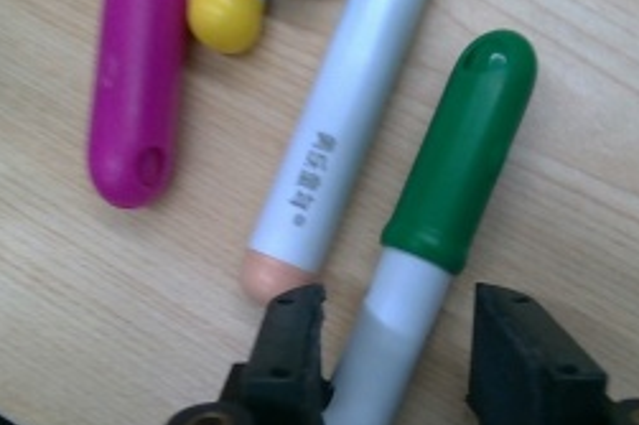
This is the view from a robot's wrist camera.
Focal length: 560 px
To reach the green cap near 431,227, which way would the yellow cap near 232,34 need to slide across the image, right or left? right
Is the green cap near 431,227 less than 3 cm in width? yep
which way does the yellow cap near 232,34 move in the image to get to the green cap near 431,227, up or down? down
